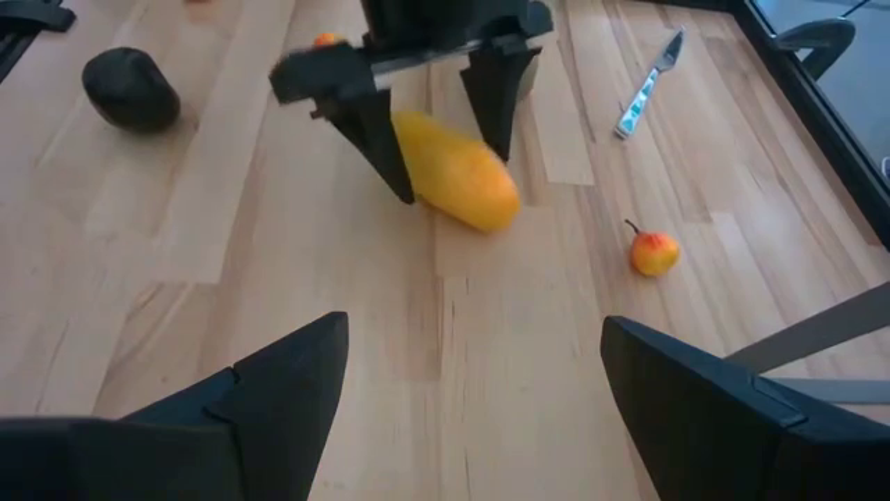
> Along the approach vector, what's the offset from the TCP to the yellow oblong fruit seen at [462, 180] in inches? Just the number.
7.6
